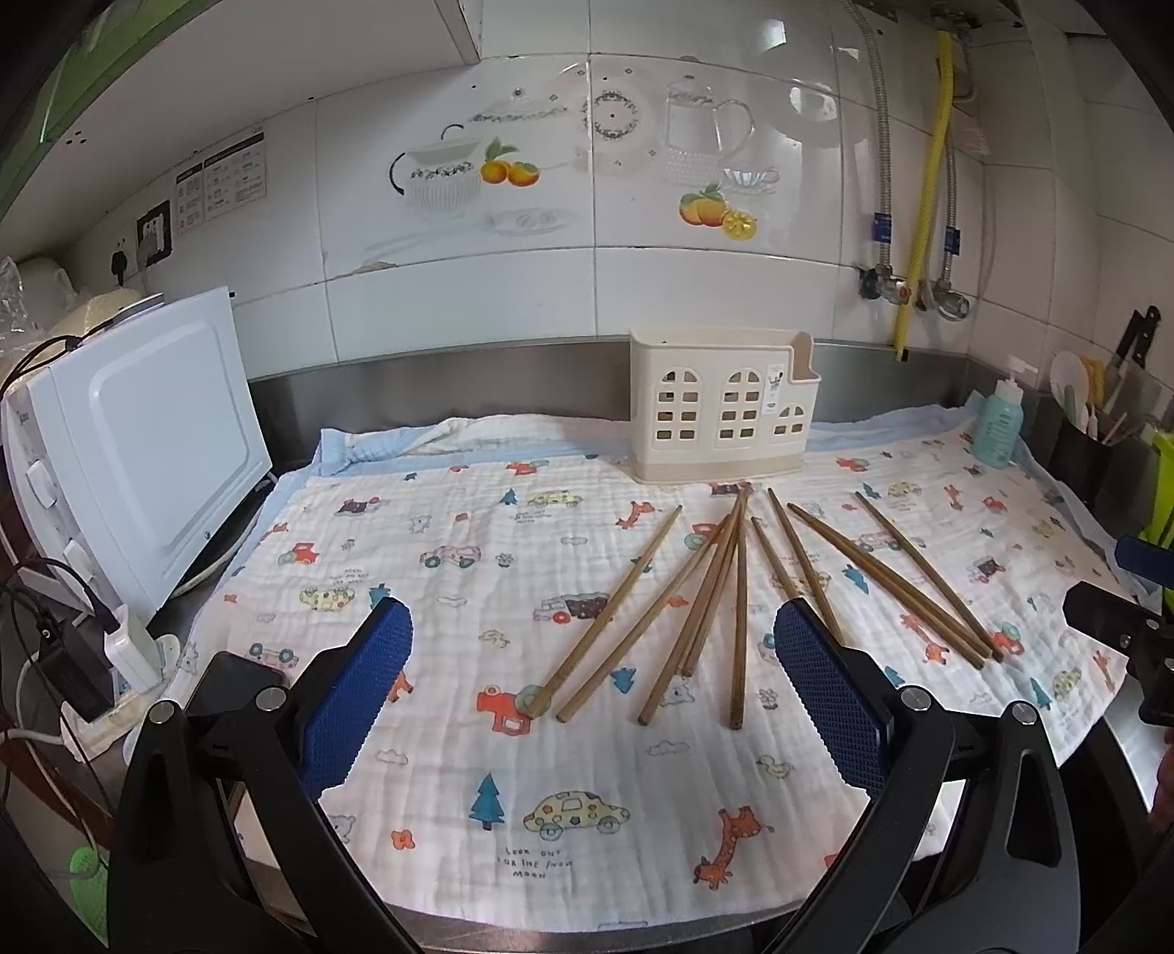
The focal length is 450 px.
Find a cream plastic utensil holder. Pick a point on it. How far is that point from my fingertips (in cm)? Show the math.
Where the fingertips would meet: at (591, 592), depth ~ 13.1 cm
Cream plastic utensil holder: at (723, 402), depth ~ 40.5 cm
Forward = object depth - fingertip depth = 40.5 - 13.1 = 27.4 cm
Right of the fingertips ~ 12.2 cm
Down from the fingertips ~ -10.2 cm
Straight-line distance = sqrt(forward**2 + right**2 + down**2) = sqrt(27.4**2 + 12.2**2 + (-10.2)**2) = 31.7 cm
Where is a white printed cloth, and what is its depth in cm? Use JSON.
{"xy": [462, 806], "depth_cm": 17.8}
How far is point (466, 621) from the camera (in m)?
0.293
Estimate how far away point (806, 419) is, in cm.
43.1
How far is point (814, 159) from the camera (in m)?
0.420
